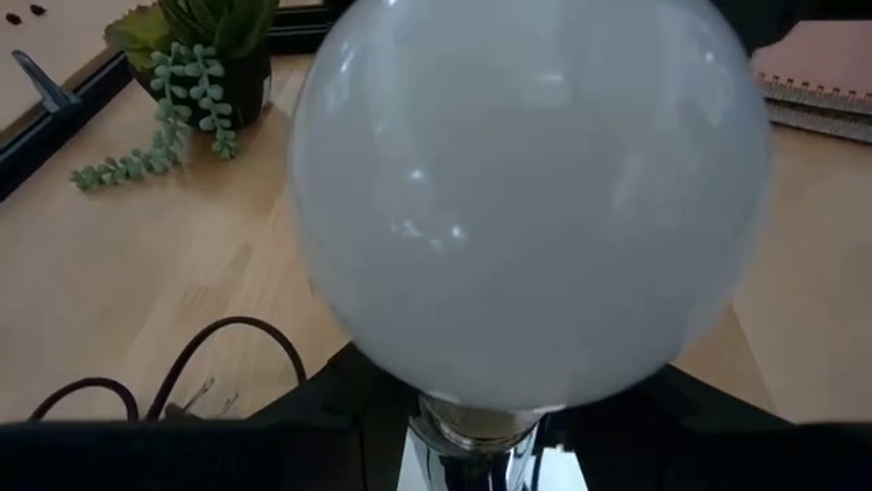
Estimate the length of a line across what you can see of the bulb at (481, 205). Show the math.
Physical span: about 6.4 cm
Edges: (296, 205), (762, 205)
Span in the image = 762 - 296 = 466 px
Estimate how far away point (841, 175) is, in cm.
26.0
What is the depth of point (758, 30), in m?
0.117
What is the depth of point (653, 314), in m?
0.055
